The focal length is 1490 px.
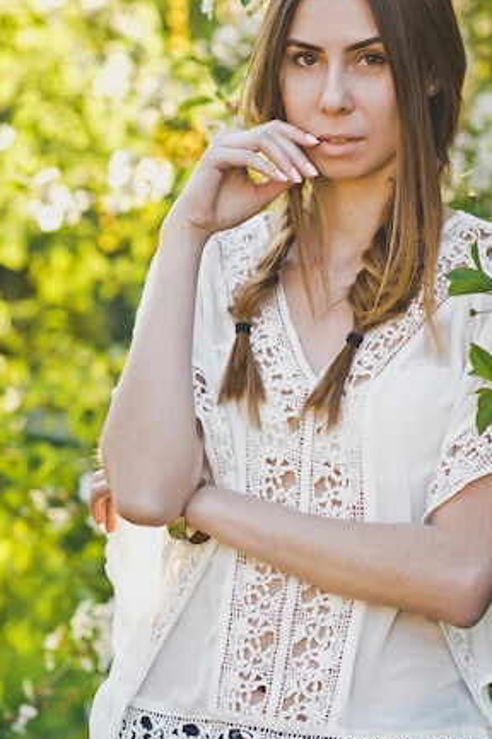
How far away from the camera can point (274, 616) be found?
188 cm

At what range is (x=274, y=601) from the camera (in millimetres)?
1881

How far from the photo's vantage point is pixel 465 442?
1.81 metres

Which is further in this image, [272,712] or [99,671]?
[99,671]

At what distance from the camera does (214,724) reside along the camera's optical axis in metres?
1.87

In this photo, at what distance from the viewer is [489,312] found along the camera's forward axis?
1.85 m

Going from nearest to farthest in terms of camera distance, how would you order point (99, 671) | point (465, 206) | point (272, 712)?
point (272, 712)
point (465, 206)
point (99, 671)

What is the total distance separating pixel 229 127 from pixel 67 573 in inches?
47.3

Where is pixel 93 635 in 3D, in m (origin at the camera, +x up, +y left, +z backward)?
(-0.49, 0.28, -2.79)

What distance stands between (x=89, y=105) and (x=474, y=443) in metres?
1.91

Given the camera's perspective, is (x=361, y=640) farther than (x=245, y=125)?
No

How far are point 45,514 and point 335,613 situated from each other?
54.9 inches

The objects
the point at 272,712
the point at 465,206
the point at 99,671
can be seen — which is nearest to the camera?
the point at 272,712

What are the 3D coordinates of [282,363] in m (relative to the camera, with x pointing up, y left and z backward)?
(0.01, -0.05, -1.95)

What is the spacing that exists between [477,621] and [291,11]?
813mm

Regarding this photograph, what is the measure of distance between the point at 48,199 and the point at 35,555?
0.82 meters

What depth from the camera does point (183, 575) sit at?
197 cm

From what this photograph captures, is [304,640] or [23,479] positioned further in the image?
[23,479]

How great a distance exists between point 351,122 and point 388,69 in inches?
3.2

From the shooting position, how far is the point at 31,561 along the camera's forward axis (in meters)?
3.40

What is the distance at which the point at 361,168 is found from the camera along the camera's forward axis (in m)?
1.93

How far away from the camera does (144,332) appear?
6.30ft

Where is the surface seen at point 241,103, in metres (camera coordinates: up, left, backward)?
(0.38, 0.01, -2.13)
